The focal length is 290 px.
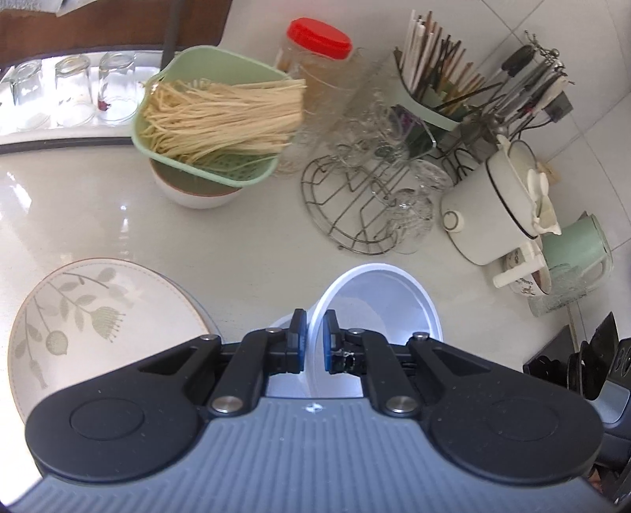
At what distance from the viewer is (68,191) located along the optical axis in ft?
0.81

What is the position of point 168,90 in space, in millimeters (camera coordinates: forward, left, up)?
(221, 137, 146)

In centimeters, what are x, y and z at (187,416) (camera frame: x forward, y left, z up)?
(5.2, 2.7, -3.6)

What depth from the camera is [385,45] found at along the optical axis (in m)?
0.41

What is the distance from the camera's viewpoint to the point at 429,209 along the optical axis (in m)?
0.36

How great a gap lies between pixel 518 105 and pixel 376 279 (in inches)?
20.84

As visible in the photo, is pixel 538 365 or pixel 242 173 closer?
pixel 242 173

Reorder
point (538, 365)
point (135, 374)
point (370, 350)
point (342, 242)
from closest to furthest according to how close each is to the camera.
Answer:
point (135, 374), point (370, 350), point (342, 242), point (538, 365)

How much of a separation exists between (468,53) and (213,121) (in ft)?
1.71

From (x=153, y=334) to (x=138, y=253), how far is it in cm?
9.2

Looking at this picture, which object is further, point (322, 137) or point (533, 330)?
point (533, 330)

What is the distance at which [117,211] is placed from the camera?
0.27 metres

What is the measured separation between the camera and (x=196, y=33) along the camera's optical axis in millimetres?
270

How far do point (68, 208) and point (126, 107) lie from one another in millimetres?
158

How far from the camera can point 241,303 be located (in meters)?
0.30

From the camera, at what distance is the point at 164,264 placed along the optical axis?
0.27 m

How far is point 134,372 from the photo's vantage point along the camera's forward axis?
0.209 ft

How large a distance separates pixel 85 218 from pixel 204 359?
28.2 centimetres

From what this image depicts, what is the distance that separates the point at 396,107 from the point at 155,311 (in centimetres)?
39.4

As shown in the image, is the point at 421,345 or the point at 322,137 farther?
the point at 322,137

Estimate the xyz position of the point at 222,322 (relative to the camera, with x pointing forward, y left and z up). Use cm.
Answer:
(27.7, 9.2, -7.4)

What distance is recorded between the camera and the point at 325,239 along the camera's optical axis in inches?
15.14

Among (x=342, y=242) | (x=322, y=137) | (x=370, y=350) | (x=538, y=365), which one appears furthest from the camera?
(x=538, y=365)
